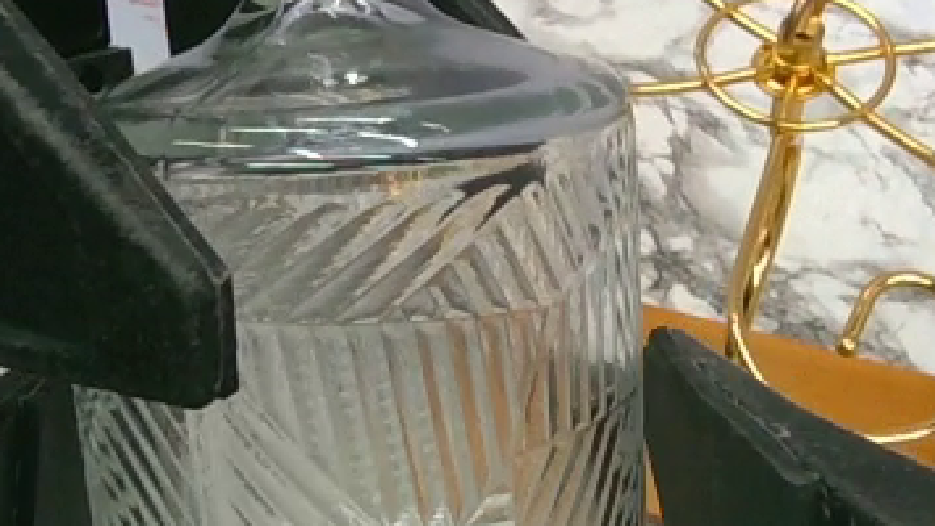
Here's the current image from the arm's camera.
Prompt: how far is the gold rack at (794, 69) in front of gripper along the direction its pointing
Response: 147 mm

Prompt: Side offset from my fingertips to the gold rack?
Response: 117 mm right

